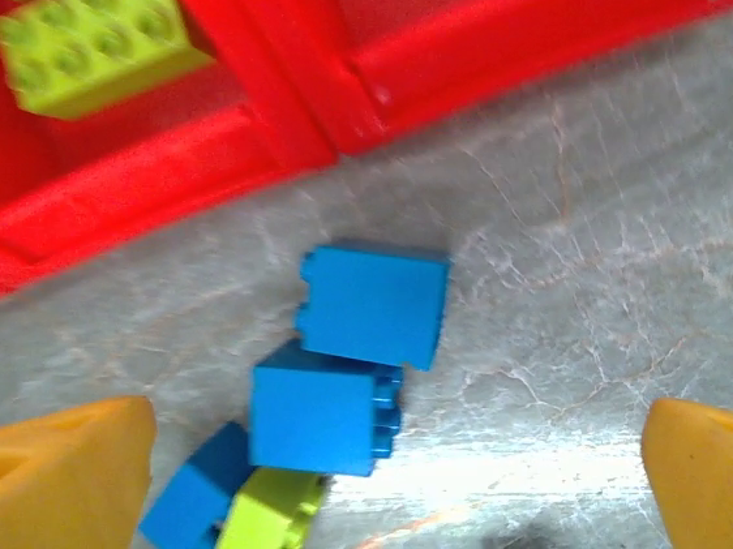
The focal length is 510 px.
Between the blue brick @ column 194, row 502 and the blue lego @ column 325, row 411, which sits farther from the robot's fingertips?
The blue brick.

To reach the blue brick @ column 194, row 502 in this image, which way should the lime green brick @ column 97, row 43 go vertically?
Down.

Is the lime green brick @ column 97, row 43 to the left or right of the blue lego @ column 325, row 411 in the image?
Left.

